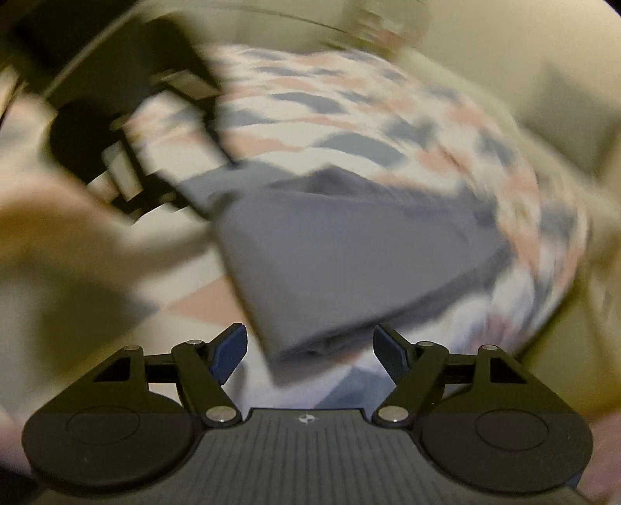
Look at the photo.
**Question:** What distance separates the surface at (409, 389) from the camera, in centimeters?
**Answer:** 6.6 centimeters

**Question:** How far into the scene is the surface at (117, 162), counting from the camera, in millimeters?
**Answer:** 139 millimeters

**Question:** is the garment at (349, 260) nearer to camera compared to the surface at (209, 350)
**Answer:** no

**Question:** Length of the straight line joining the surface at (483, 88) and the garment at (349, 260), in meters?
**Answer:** 1.449 meters

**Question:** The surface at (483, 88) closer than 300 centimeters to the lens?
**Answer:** yes

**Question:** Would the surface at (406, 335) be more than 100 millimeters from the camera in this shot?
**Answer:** yes

